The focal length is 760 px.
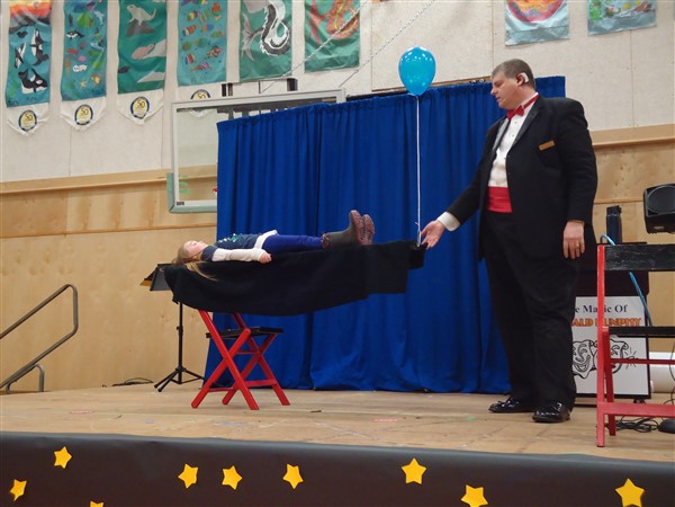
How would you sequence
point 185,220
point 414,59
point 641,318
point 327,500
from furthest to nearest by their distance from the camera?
1. point 185,220
2. point 414,59
3. point 641,318
4. point 327,500

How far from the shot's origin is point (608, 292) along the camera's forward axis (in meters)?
4.36

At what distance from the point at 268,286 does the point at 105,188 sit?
15.4ft

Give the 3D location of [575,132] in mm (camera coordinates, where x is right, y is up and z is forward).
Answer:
(1058, 538, 3363)

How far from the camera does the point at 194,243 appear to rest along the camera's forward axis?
14.1 ft

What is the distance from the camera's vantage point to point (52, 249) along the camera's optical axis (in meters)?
8.06

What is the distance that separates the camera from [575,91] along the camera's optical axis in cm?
617

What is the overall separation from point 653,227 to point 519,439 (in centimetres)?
91

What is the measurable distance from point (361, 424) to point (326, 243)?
3.35 feet

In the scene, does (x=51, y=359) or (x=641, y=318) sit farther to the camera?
(x=51, y=359)

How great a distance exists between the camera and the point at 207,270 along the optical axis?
3951mm

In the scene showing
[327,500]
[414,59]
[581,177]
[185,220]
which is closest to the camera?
[327,500]

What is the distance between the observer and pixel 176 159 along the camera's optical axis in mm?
6883

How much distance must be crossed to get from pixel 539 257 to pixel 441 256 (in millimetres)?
1979

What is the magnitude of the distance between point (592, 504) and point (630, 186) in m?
4.36

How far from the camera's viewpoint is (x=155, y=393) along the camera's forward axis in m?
5.55

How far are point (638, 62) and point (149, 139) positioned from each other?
15.4ft

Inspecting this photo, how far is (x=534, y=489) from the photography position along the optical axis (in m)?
2.12

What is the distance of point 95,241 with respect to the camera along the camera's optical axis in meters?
7.89

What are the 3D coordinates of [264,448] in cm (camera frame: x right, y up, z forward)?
(-24, -63, 246)

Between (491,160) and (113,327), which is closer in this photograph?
(491,160)

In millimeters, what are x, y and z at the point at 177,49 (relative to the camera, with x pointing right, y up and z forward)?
(-1637, 2086, 7727)

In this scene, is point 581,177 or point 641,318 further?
point 641,318
